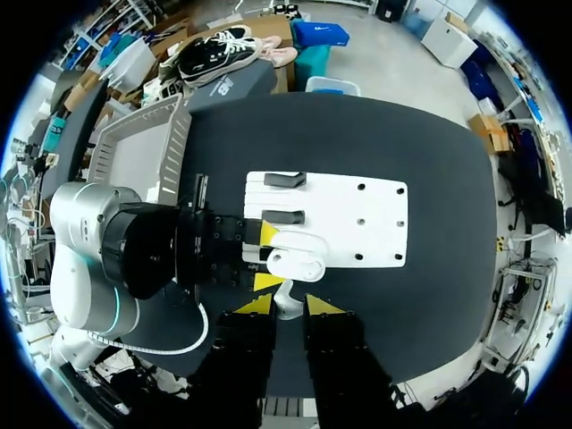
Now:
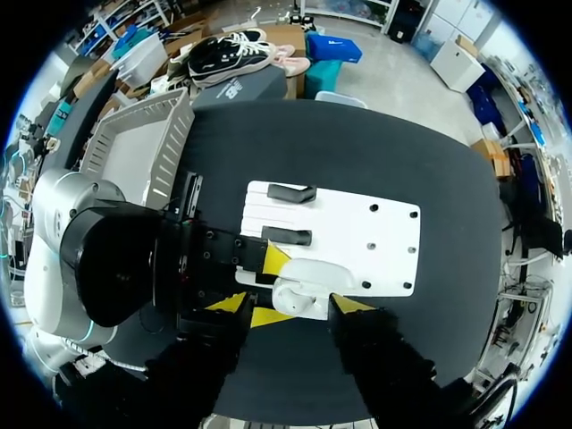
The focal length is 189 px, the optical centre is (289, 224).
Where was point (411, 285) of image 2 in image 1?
[402, 257]
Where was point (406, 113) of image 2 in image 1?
[399, 92]
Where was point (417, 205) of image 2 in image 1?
[404, 182]
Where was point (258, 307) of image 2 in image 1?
[259, 273]
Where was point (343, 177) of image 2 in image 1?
[331, 161]
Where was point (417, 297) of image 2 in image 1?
[409, 268]
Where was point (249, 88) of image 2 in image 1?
[240, 84]
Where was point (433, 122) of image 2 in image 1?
[428, 99]
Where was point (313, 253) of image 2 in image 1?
[306, 229]
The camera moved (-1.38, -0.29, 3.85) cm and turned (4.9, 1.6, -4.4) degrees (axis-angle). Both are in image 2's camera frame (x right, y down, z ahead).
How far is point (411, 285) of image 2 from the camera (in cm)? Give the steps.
Same point in image 1: (402, 257)
Lens distortion: too large to triangulate
Depth ≈ 25.6 cm
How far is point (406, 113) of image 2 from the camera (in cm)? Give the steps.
Same point in image 1: (399, 92)
Lens distortion: too large to triangulate
Depth ≈ 114.8 cm
